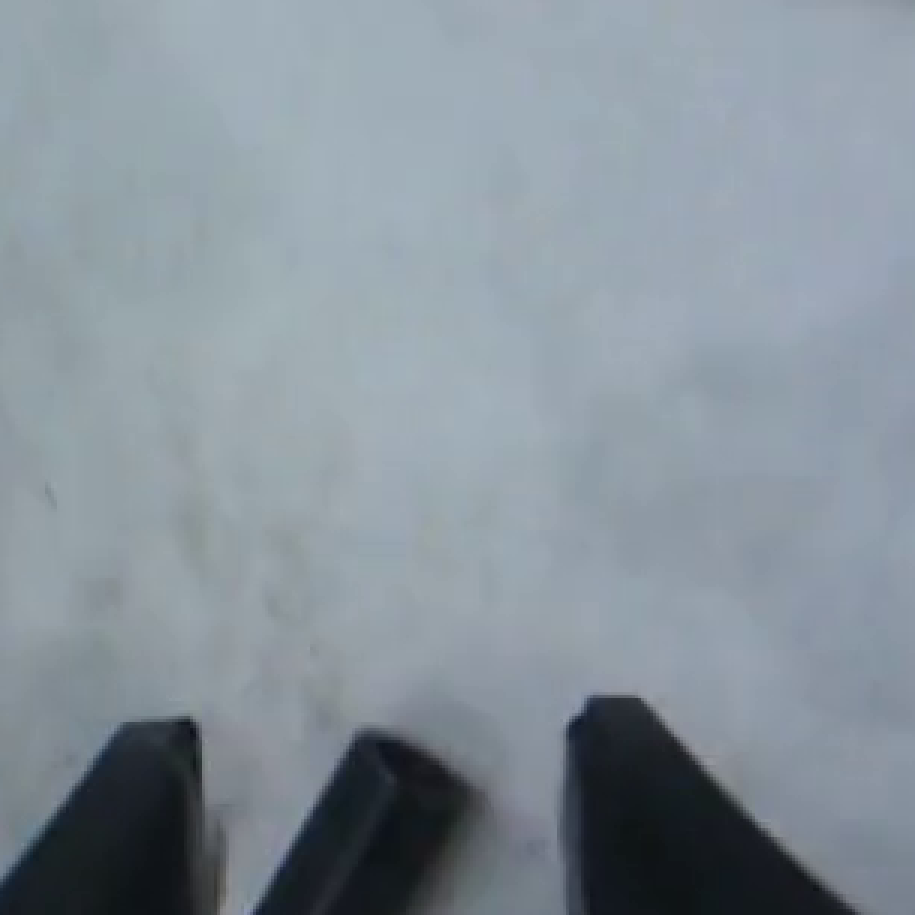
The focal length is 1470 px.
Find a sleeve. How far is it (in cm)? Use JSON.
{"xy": [350, 871], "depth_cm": 21.4}
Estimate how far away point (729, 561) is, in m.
0.217
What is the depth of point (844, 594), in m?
0.213
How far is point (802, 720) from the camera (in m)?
0.212
